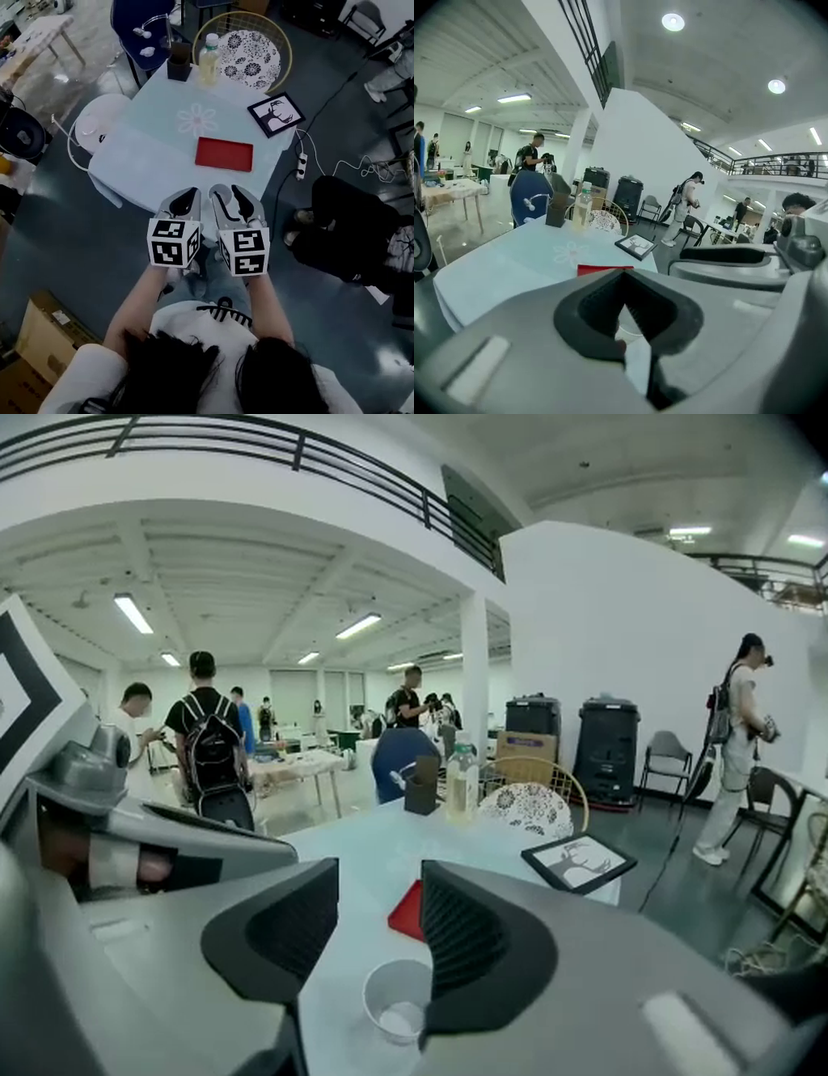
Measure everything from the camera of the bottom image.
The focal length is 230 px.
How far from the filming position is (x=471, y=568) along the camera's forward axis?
2.358m

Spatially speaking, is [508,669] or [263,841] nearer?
[263,841]

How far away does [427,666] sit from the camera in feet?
19.131

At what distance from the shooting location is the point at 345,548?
1767mm

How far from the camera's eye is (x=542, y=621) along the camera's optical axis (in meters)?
2.676

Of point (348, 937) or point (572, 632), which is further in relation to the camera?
point (572, 632)

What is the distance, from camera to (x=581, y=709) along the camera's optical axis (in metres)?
2.065

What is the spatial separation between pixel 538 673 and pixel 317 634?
13.027ft

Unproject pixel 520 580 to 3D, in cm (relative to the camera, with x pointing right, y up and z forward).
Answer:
(153.6, 228.3, 276.8)

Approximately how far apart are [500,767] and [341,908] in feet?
7.467

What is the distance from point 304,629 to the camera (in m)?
3.753

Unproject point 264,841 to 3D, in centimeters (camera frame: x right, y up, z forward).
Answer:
(-7.7, -5.1, 10.1)

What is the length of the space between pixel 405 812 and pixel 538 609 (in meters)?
3.291

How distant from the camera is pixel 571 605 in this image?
2391mm

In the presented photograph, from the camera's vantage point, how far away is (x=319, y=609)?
10.167 feet

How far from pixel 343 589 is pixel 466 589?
5.150 ft

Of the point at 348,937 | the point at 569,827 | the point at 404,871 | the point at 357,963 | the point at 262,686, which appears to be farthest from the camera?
the point at 262,686

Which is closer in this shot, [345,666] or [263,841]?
[263,841]

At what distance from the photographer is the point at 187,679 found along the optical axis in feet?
12.452

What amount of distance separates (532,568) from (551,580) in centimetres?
33.8

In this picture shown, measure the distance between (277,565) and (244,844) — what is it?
116.55 inches

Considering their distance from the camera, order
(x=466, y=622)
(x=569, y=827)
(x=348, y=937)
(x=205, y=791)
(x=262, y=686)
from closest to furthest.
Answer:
(x=348, y=937), (x=569, y=827), (x=205, y=791), (x=466, y=622), (x=262, y=686)

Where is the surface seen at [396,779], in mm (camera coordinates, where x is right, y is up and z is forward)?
(-91, -181, 1203)
